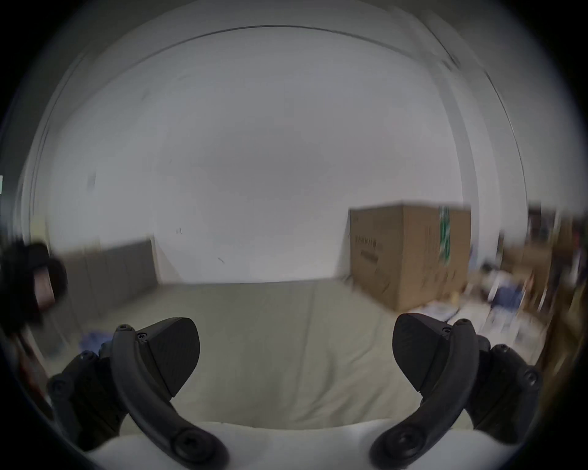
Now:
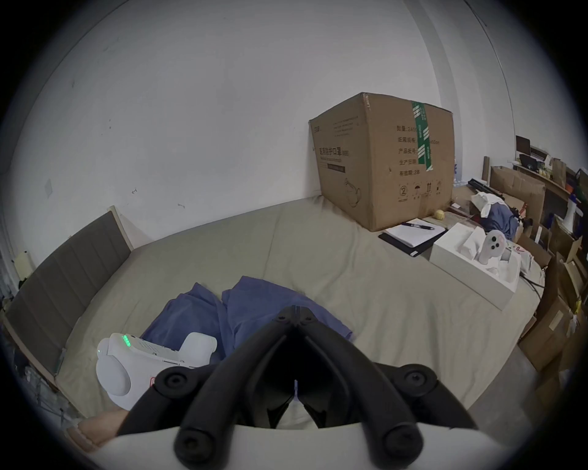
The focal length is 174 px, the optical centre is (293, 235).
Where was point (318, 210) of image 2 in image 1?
[348, 292]
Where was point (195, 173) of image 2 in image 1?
[241, 236]
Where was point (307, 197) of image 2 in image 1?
[338, 277]
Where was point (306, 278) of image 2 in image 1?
[341, 351]
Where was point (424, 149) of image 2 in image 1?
[444, 244]
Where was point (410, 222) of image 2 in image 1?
[428, 304]
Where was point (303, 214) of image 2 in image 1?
[335, 293]
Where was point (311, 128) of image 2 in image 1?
[350, 216]
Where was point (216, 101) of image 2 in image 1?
[272, 175]
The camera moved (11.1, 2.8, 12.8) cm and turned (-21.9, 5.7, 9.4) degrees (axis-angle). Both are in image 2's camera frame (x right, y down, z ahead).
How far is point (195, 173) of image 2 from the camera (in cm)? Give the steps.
Same point in image 1: (241, 236)
Lens distortion: too large to triangulate
Estimated depth ≈ 93.9 cm
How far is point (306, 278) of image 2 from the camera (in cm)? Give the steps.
Same point in image 1: (341, 351)
Lens distortion: too large to triangulate
Estimated depth ≈ 46.6 cm
